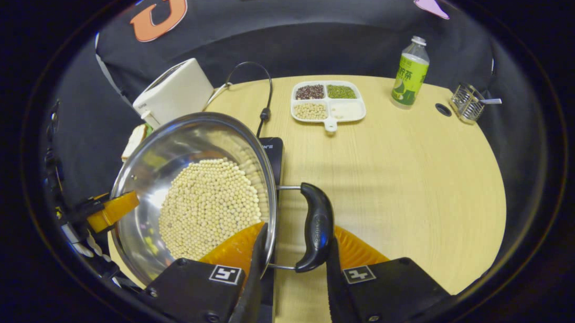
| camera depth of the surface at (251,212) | 18.6 centimetres |
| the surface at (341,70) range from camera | 48.7 centimetres |
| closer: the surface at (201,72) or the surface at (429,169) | the surface at (429,169) |
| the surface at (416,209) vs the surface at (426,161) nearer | the surface at (416,209) |
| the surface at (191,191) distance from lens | 21.8 centimetres |
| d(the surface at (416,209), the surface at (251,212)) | 25.2 centimetres |
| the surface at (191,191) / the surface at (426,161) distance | 41.1 centimetres |
